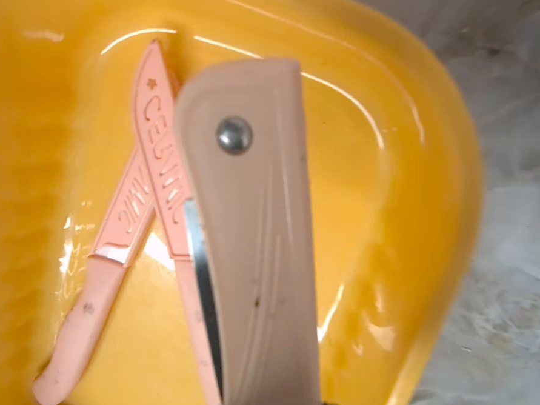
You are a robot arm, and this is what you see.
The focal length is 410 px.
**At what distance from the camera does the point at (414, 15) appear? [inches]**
6.1

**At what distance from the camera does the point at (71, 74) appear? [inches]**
6.6

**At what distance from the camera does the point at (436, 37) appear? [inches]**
6.1

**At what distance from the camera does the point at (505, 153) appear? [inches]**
6.3

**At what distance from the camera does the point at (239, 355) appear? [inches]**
3.1

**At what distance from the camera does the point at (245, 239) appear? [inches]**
2.9

